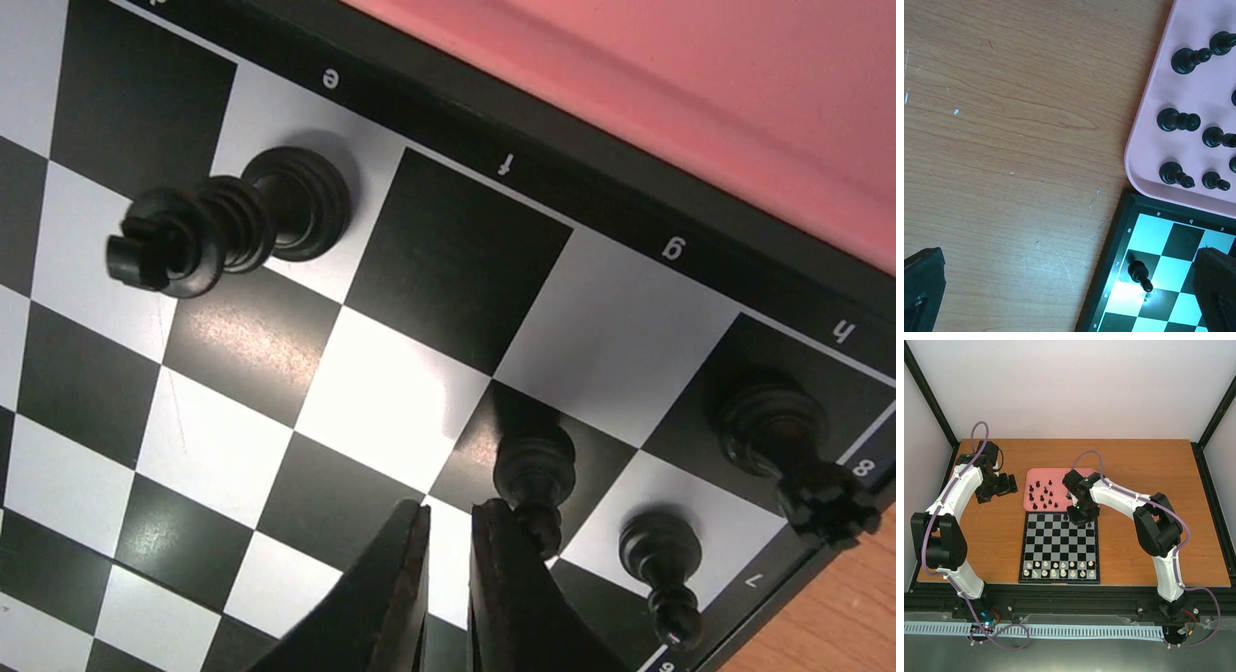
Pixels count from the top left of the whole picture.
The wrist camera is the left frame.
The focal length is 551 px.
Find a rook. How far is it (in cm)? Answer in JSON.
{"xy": [784, 437], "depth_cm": 8.7}
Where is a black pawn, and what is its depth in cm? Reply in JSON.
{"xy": [536, 476], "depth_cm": 10.1}
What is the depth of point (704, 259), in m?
0.091
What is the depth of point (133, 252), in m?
0.057
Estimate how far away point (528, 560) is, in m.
0.068
